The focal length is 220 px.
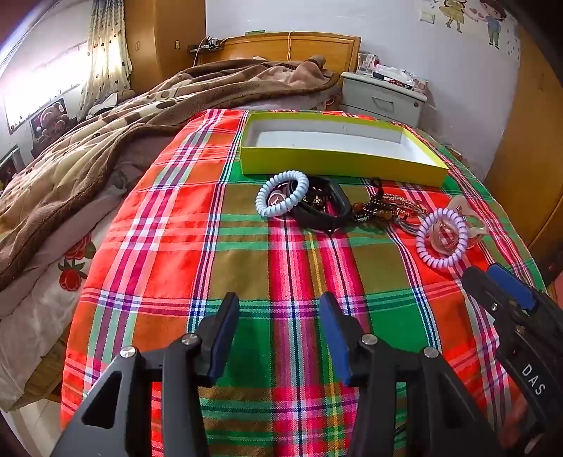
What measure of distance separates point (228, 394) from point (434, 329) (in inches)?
5.65

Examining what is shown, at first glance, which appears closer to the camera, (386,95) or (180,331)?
(180,331)

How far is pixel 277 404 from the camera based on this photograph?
0.310 feet

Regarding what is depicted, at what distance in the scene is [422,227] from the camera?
16.8 cm

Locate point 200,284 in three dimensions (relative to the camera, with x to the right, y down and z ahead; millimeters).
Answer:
(-55, 30, 144)

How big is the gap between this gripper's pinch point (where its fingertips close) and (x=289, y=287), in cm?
1.7

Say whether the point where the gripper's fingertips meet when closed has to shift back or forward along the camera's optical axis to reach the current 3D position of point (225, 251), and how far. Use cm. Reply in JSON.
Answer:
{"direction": "forward", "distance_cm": 3.4}

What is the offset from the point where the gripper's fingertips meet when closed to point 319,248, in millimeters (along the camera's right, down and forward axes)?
(33, -29, 38)

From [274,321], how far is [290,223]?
88 mm

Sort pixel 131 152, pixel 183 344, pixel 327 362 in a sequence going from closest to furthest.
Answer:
pixel 183 344, pixel 327 362, pixel 131 152

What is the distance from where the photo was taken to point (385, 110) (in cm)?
75.9

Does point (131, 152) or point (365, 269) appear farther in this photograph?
point (131, 152)

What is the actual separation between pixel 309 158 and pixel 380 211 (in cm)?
9.5

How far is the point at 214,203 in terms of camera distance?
199 mm

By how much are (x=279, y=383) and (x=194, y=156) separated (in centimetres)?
28.4

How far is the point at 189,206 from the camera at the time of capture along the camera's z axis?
195 mm

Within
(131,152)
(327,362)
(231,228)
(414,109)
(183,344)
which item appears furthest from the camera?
(414,109)

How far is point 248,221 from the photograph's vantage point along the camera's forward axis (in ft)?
0.610

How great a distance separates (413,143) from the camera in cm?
29.3

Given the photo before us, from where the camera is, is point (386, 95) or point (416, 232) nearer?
point (416, 232)

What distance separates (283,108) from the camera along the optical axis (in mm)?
608

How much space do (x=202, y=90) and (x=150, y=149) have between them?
2.233ft

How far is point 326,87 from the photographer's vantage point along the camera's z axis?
70.2 centimetres

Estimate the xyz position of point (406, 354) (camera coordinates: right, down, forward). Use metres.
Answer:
(0.052, 0.046, 0.068)

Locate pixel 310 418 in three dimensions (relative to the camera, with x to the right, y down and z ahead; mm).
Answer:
(17, 97, 89)

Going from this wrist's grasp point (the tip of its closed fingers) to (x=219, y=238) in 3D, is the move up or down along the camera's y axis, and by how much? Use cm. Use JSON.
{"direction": "up", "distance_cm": 3.7}

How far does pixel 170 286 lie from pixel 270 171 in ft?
0.524
